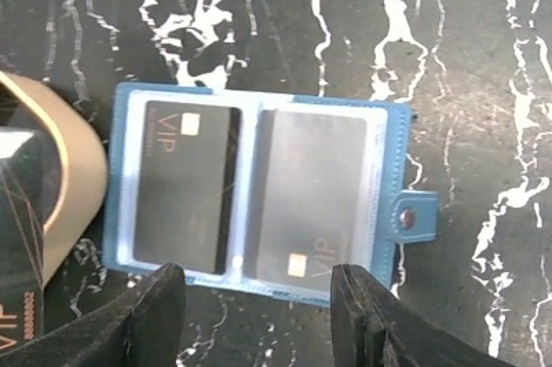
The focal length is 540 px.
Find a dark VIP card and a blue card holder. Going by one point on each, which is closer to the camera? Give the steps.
Dark VIP card: at (192, 139), depth ≈ 27.6 cm
Blue card holder: at (390, 215), depth ≈ 24.9 cm
Compare the depths: 24.9 < 27.6
Closer: blue card holder
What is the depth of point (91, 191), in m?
0.28
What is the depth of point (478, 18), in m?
0.25
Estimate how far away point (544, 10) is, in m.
0.24
